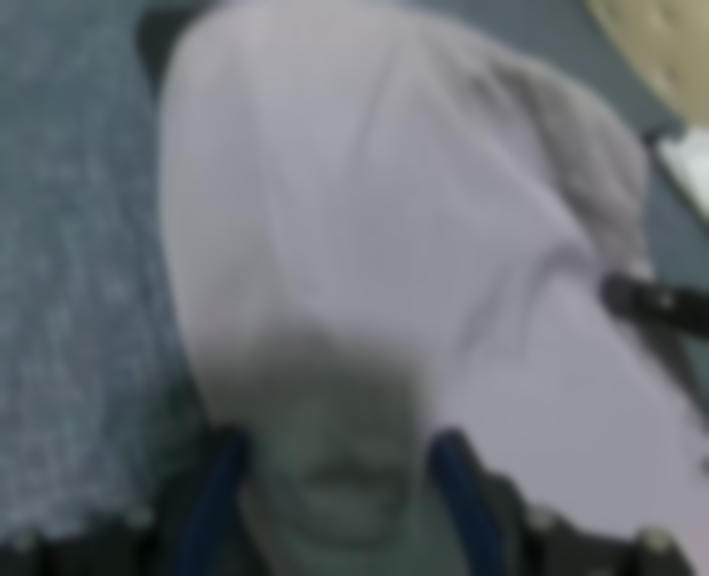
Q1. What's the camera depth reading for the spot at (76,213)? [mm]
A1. The spot at (76,213) sits about 136 mm away.

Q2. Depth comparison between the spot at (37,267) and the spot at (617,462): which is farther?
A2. I think the spot at (617,462).

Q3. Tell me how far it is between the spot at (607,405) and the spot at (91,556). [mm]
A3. Around 210 mm, point to point.

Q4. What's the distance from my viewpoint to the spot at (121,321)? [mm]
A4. Somewhere near 125 mm.

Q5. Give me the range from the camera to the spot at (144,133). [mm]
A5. 164 mm.

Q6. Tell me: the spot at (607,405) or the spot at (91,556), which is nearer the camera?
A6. The spot at (91,556) is closer to the camera.

